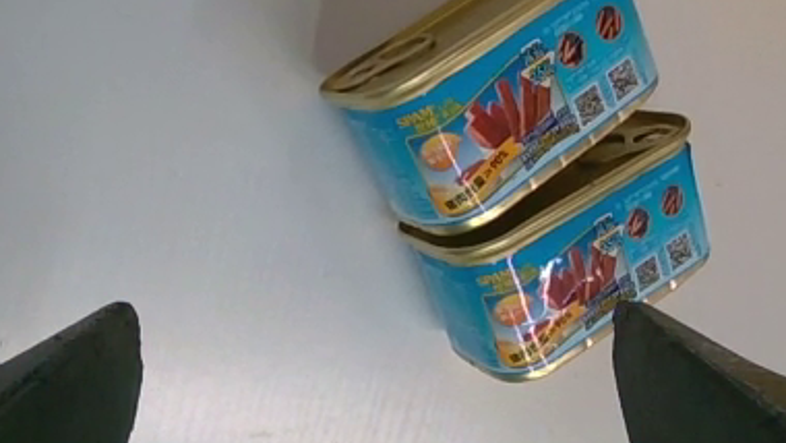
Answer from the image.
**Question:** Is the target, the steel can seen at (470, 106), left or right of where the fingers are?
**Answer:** right

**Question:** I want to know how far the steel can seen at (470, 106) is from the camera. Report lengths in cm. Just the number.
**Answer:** 22.5

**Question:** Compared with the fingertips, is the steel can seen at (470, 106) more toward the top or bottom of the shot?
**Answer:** top

